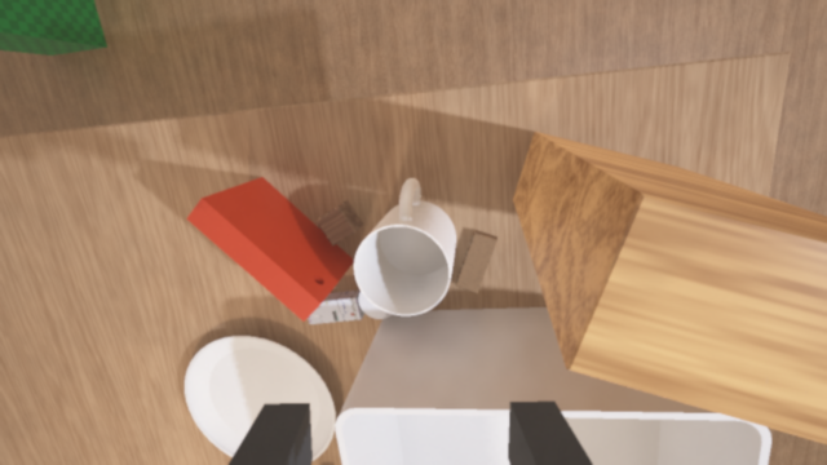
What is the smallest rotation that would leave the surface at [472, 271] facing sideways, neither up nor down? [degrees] 90°.
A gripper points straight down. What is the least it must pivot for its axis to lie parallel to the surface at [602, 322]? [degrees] 90°.
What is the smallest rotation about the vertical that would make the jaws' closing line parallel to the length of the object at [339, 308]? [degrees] 11°.
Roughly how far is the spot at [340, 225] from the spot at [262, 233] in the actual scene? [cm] 7 cm.
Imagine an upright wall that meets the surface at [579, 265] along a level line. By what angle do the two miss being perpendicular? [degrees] 90°.
